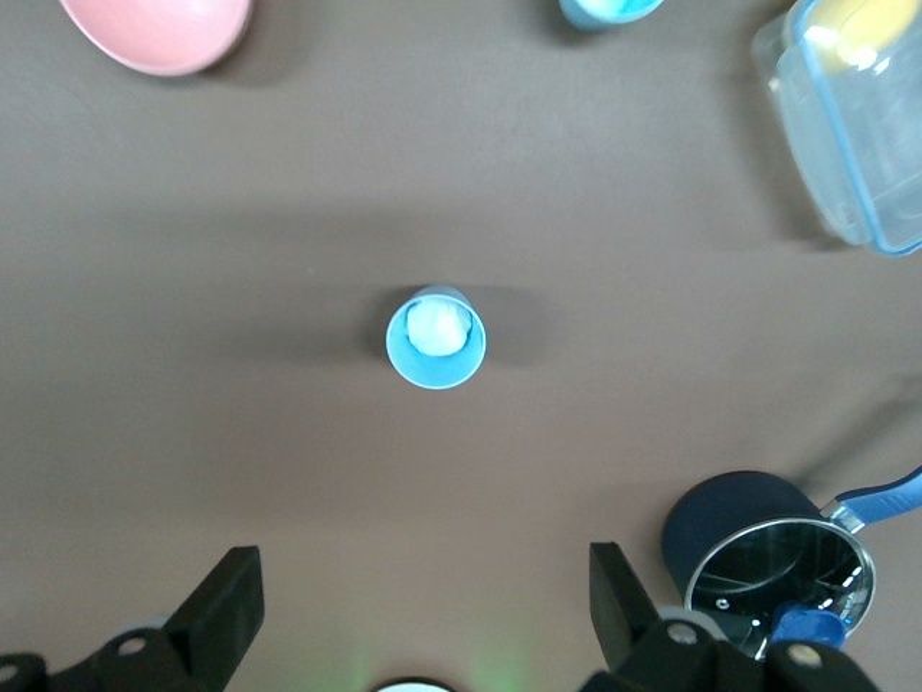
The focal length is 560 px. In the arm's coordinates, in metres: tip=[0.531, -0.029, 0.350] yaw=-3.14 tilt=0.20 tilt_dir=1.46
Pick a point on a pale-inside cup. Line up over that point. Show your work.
Pale-inside cup: pixel (438, 338)
Where the gripper would land: (456, 298)
Offset right in the image ~ -0.017 m
Offset up in the image ~ -0.038 m
Image right, in the arm's axes = (cos(yaw), sin(yaw)) = (cos(-3.14), sin(-3.14)) = (-1.000, -0.002)
Image up, in the arm's axes = (-sin(yaw), cos(yaw)) = (0.002, -1.000)
Move = offset right * image right + offset up * image up = -0.017 * (-1.000, -0.002) + (-0.038) * (0.002, -1.000) = (0.017, 0.038) m
New position = tip + move = (0.531, -0.029) + (0.017, 0.038) = (0.548, 0.009) m
Distance to move = sqrt(0.017**2 + 0.038**2) = 0.042 m
Already lined up (within 0.02 m)? 0.042 >= 0.02, so no
